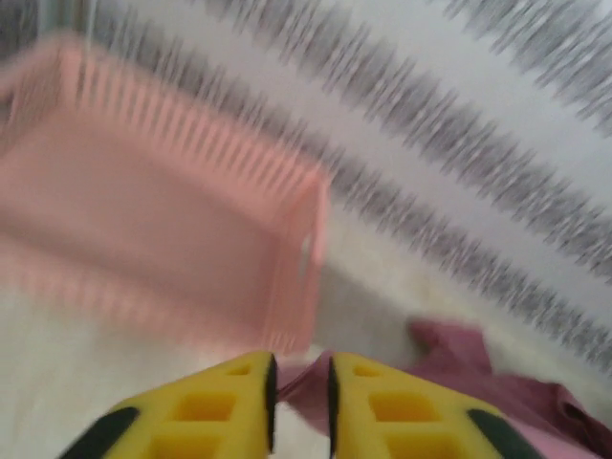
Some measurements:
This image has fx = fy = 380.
Q: I need to know whether the pink plastic lattice basket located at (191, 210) is less than 70 centimeters from the hand's fingertips.
[1] No [2] Yes
A: 2
